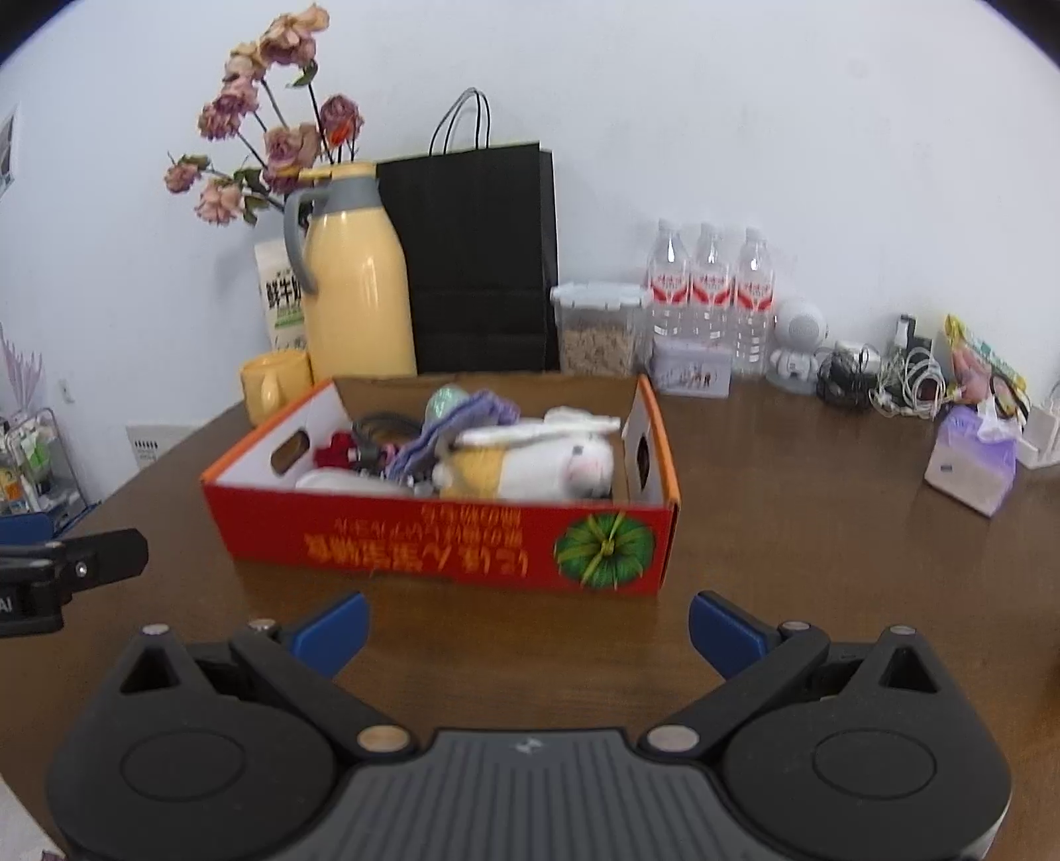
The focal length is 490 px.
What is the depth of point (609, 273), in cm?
69.3
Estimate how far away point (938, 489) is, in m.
0.396
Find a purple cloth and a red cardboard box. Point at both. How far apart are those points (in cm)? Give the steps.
Purple cloth: pixel (483, 410), depth: about 32.2 cm
Red cardboard box: pixel (613, 545), depth: about 28.3 cm
Gap in the image plane: about 11.5 cm
Depth gap = 32.2 - 28.3 = 3.9 cm
Straight-line distance = sqrt(gap in the image plane^2 + depth gap^2) = sqrt(11.5^2 + 3.9^2) = 12.1 cm
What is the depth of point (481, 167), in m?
0.551
